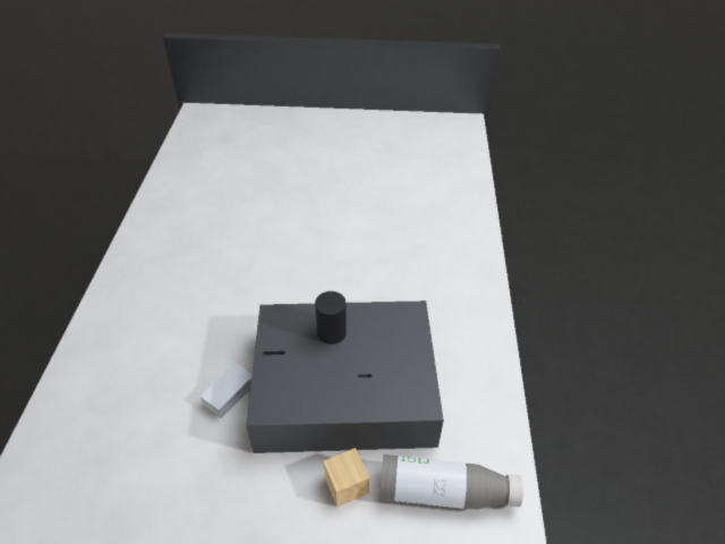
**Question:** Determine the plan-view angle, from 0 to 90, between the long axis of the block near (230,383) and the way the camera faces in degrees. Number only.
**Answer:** 35

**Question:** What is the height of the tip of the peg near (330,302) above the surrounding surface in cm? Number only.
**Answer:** 5.2

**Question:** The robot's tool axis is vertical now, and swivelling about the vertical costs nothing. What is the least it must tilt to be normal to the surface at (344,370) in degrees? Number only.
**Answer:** 0

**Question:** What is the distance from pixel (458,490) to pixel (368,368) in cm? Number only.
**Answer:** 15.5

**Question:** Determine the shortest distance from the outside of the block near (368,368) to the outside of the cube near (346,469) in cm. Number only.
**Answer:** 1.6

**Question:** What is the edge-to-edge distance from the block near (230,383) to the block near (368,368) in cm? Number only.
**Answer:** 0.5

